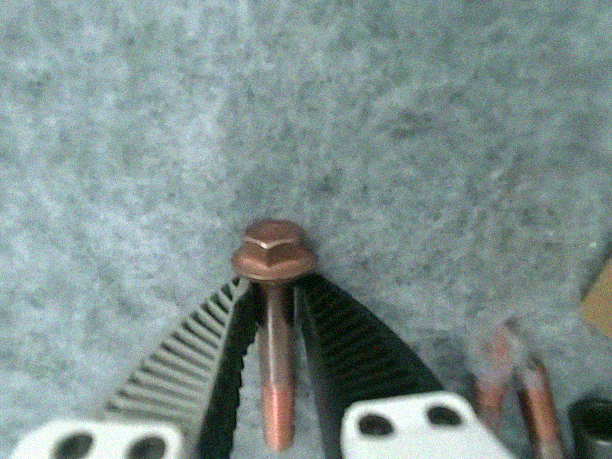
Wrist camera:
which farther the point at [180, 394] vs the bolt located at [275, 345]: the bolt located at [275, 345]
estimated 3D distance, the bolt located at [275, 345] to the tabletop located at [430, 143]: 0.066 metres
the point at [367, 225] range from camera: 0.112 metres
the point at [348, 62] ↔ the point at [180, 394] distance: 0.078 metres
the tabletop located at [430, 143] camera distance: 0.105 metres
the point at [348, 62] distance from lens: 0.097 metres
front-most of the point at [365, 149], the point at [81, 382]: the point at [365, 149]
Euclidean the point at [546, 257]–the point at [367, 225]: 0.053 metres
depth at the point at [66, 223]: 0.108 metres
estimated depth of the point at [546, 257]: 0.122 metres
